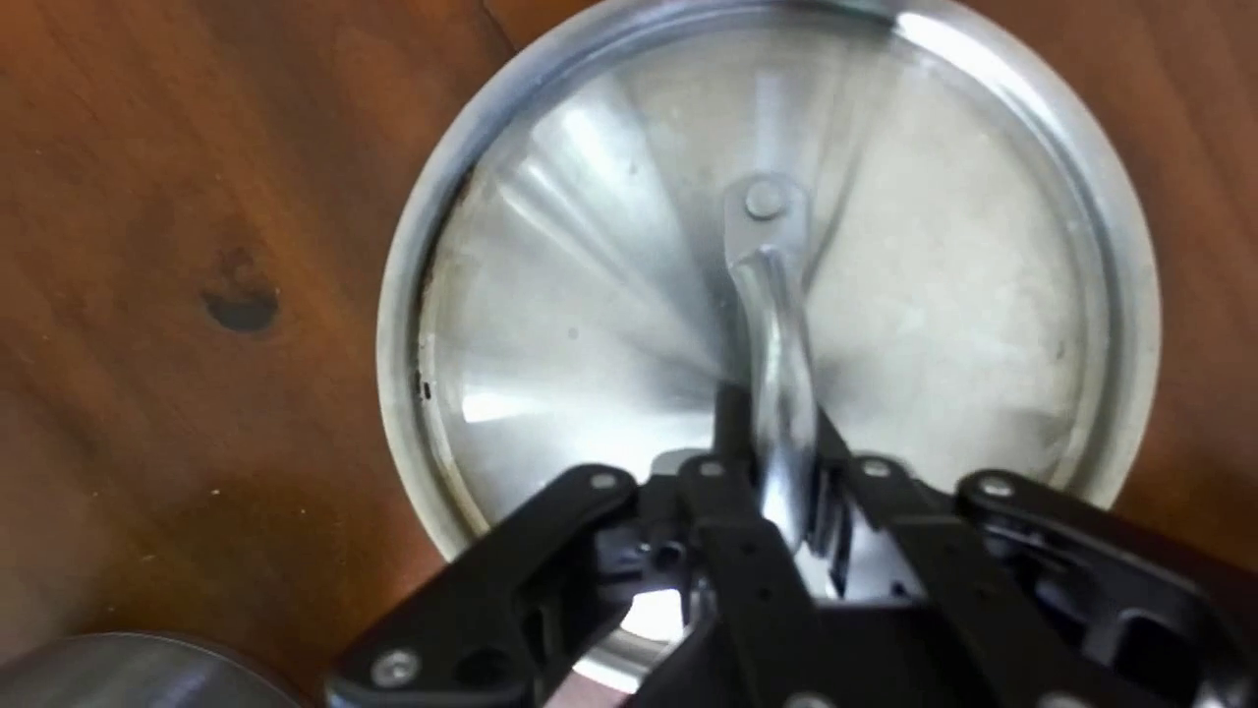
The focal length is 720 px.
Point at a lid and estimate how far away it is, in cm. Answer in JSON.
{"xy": [565, 340], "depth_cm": 17.6}
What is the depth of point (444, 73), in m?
0.169
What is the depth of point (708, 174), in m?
0.164
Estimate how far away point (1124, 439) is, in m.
0.165
